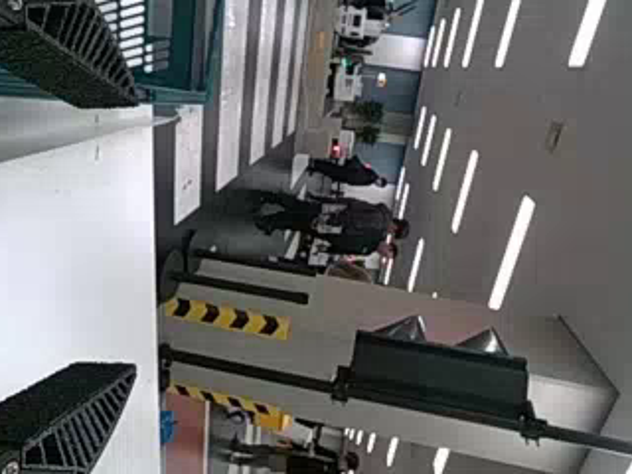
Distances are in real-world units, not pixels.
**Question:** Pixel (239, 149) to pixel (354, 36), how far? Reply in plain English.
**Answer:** As the crow flies, pixel (239, 149) to pixel (354, 36) is 6.09 metres.

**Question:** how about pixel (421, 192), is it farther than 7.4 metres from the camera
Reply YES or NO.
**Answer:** YES

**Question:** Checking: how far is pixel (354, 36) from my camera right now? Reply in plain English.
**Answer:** In this image, the depth of pixel (354, 36) is roughly 8.63 metres.

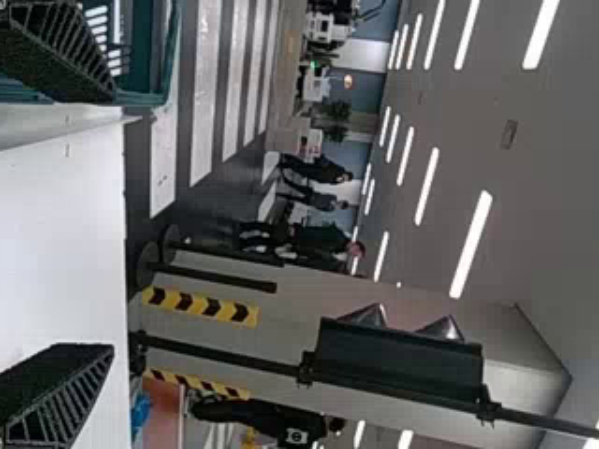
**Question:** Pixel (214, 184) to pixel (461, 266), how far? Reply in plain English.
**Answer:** As the crow flies, pixel (214, 184) to pixel (461, 266) is 2.75 metres.

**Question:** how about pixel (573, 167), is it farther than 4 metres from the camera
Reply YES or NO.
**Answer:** NO

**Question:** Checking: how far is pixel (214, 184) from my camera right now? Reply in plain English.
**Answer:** In this image, the depth of pixel (214, 184) is roughly 4.03 metres.

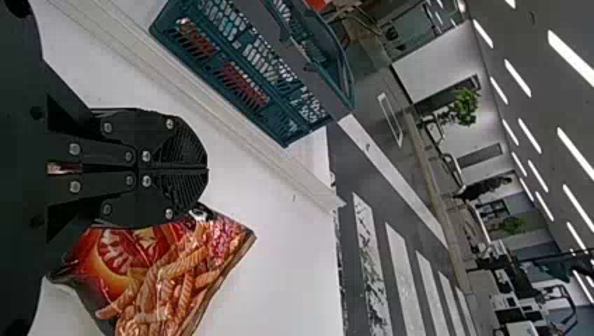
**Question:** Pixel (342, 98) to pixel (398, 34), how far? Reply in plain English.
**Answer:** As the crow flies, pixel (342, 98) to pixel (398, 34) is 10.36 metres.

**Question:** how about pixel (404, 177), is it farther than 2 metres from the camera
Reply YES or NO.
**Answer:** YES

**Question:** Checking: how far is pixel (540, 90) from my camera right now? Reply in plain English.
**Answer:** In this image, the depth of pixel (540, 90) is roughly 6.11 metres.

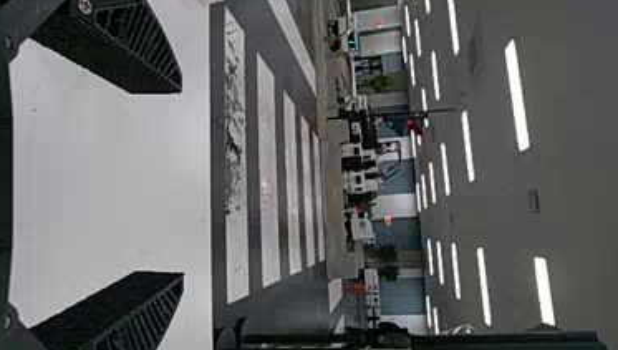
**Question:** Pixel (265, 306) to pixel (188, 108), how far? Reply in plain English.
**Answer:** As the crow flies, pixel (265, 306) to pixel (188, 108) is 2.87 metres.

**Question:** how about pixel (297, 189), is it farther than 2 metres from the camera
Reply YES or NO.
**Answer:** YES

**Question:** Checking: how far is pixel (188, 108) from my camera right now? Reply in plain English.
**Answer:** In this image, the depth of pixel (188, 108) is roughly 0.68 metres.

